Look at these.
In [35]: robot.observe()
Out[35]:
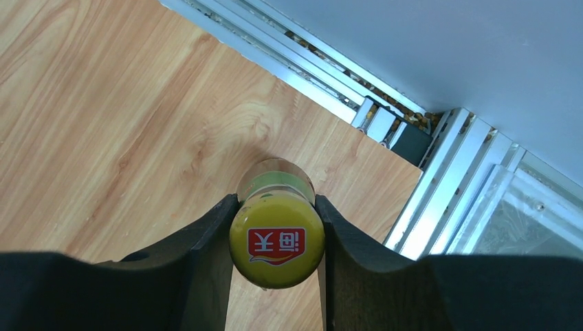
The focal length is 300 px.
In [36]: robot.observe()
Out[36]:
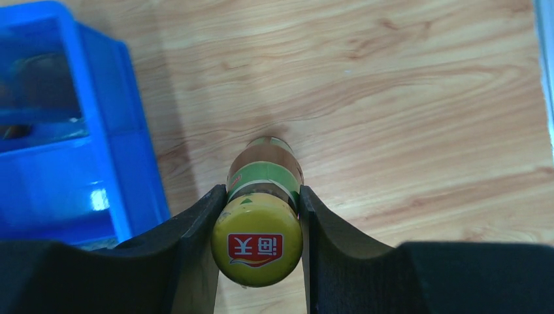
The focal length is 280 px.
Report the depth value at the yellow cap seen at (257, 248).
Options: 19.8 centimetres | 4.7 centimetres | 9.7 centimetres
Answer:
9.7 centimetres
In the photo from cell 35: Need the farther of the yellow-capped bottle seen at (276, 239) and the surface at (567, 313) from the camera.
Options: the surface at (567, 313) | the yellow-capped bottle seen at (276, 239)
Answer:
the yellow-capped bottle seen at (276, 239)
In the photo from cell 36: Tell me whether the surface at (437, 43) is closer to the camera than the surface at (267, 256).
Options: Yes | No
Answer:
No
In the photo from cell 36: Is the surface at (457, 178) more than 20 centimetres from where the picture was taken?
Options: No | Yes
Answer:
Yes
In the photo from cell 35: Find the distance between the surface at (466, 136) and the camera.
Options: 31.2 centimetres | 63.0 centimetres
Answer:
31.2 centimetres
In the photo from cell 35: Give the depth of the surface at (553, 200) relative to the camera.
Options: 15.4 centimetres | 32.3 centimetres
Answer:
32.3 centimetres
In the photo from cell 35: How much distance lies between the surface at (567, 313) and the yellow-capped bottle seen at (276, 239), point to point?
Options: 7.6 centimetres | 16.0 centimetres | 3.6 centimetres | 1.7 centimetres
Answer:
7.6 centimetres
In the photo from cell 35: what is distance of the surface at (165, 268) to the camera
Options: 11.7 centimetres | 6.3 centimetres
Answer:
6.3 centimetres
